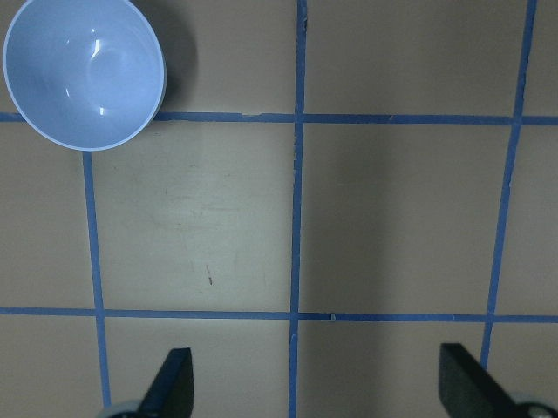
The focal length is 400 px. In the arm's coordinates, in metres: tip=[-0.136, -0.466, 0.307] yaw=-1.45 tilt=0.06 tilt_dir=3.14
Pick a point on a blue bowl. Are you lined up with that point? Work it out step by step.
Blue bowl: at (85, 74)
Going straight down, the gripper lands at: (295, 215)
Error right in the image: about -0.220 m
Error up in the image: about 0.158 m
Image right, in the arm's axes = (cos(yaw), sin(yaw)) = (cos(-1.45), sin(-1.45)) = (0.121, -0.993)
Image up, in the arm's axes = (-sin(yaw), cos(yaw)) = (0.993, 0.121)
Move = error right * image right + error up * image up = -0.220 * (0.121, -0.993) + 0.158 * (0.993, 0.121) = (0.130, 0.238) m
Goal = tip + move = (-0.136, -0.466) + (0.130, 0.238) = (-0.006, -0.228) m
Length of the move = sqrt(0.130^2 + 0.238^2) = 0.271 m
Lined up (within 0.02 m)? 0.271 >= 0.02, so no
